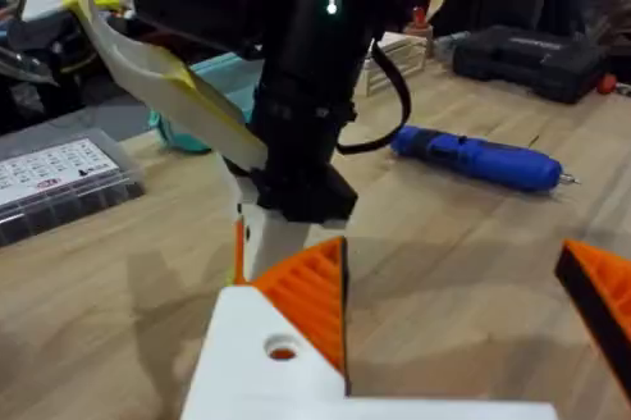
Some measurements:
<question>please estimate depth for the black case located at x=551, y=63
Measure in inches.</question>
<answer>29.8 in.</answer>
